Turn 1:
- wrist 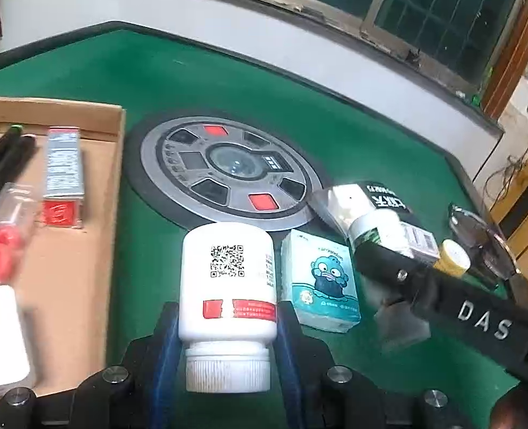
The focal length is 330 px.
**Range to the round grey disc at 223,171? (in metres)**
About 0.307 meters

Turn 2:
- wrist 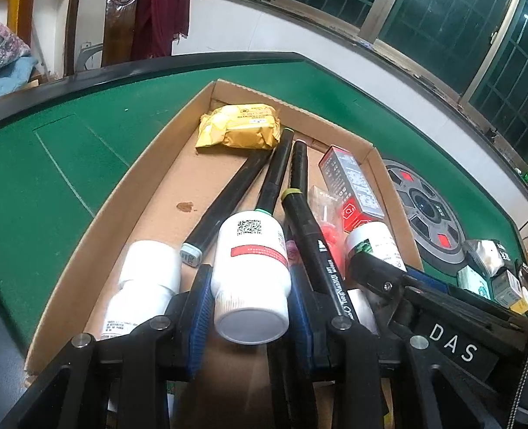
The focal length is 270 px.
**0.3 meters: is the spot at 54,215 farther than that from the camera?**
Nope

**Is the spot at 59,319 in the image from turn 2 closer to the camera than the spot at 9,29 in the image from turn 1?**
Yep

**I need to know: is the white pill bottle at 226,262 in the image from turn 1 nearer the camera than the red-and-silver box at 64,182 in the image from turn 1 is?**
Yep

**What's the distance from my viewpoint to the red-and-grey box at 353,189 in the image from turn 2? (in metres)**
About 0.213 meters

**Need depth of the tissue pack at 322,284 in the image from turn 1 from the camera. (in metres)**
About 0.220 meters

